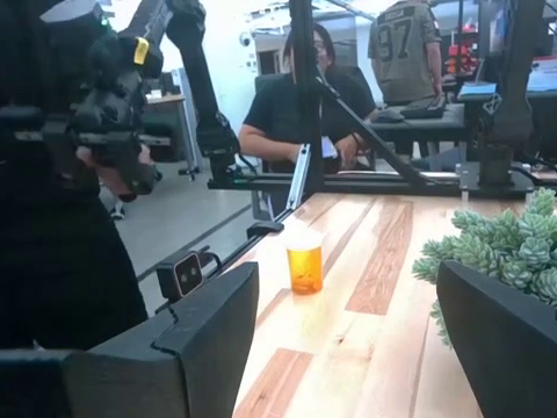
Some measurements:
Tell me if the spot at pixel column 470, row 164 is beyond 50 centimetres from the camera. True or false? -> true
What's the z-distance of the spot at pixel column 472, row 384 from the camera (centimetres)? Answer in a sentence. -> From the lens, the spot at pixel column 472, row 384 is about 8.4 centimetres away.
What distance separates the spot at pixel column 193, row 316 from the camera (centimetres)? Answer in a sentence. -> The distance between the lens and the spot at pixel column 193, row 316 is 7.2 centimetres.
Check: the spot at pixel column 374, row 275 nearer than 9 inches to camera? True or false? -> false
